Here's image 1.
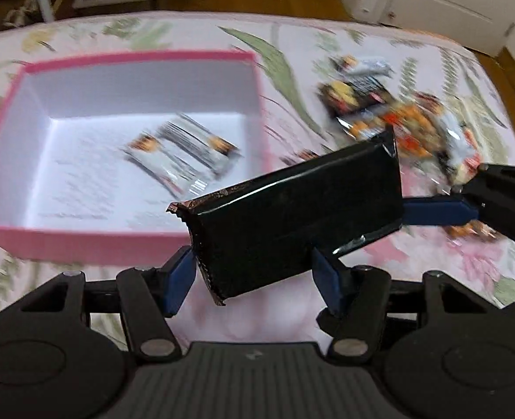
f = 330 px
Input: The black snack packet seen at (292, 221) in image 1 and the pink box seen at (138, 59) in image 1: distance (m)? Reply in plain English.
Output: distance from the black snack packet seen at (292, 221) in image 1 to the pink box seen at (138, 59) in image 1 is roughly 0.277 metres
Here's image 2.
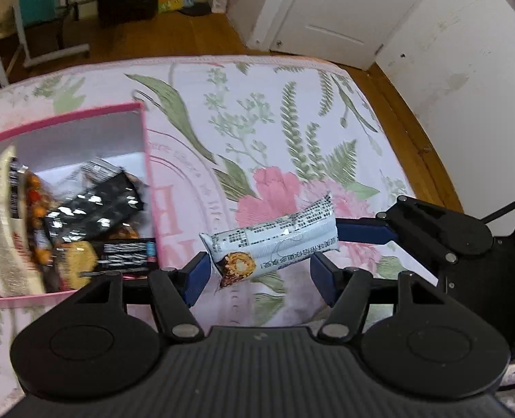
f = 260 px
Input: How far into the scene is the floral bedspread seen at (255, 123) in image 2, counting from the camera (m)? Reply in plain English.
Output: Seen from the camera, the floral bedspread seen at (255, 123) in image 2 lies at a depth of 0.444 metres.
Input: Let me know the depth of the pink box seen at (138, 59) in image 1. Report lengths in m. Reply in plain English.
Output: Along the camera's viewing axis, the pink box seen at (138, 59) in image 1 is 0.320 metres out.
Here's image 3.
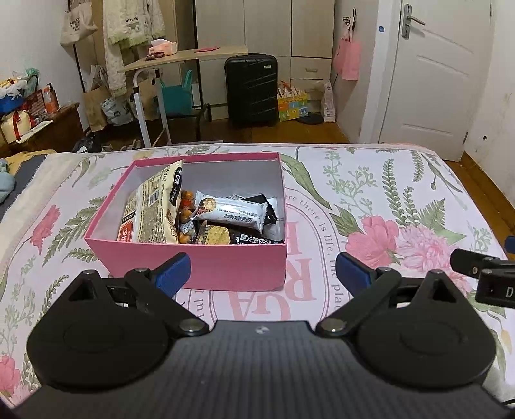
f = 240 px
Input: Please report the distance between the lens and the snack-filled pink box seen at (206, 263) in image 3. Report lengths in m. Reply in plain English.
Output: Looking through the camera, the snack-filled pink box seen at (206, 263) in image 3 is about 0.289 metres away.
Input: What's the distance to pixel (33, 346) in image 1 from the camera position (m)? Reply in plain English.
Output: From where the picture was taken, pixel (33, 346) in image 1 is about 0.056 metres away.
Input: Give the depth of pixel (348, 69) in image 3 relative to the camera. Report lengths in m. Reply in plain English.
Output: Pixel (348, 69) in image 3 appears at a camera distance of 1.316 metres.
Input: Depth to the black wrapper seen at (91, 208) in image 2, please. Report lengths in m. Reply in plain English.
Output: From the lens, the black wrapper seen at (91, 208) in image 2 is about 0.227 metres away.
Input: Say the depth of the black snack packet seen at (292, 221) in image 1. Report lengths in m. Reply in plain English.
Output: The estimated depth of the black snack packet seen at (292, 221) in image 1 from the camera is 0.161 metres.
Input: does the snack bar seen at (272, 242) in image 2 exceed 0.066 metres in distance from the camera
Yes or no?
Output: yes
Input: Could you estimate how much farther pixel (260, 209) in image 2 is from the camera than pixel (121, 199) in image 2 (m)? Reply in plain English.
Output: Along the optical axis, pixel (260, 209) in image 2 lies beyond pixel (121, 199) in image 2 by 0.131 metres.
